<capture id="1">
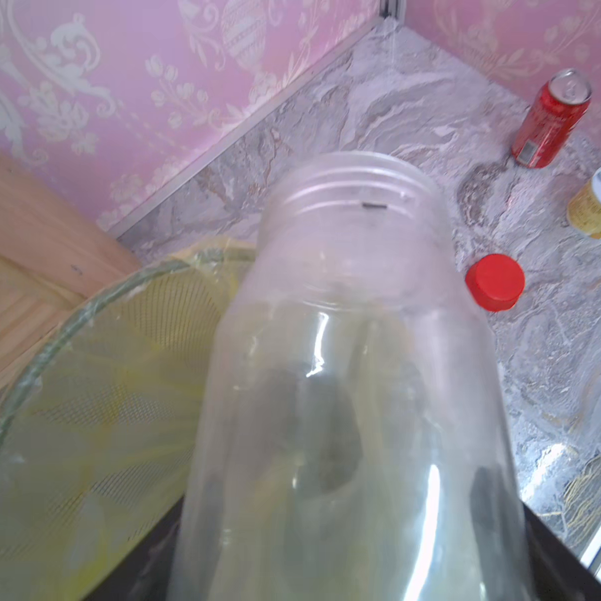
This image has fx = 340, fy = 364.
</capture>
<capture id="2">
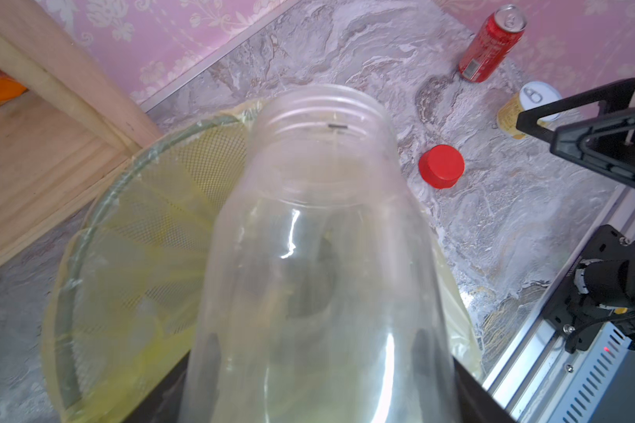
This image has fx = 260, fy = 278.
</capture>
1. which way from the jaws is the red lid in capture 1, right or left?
Right.
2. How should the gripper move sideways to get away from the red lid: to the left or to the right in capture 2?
Left.
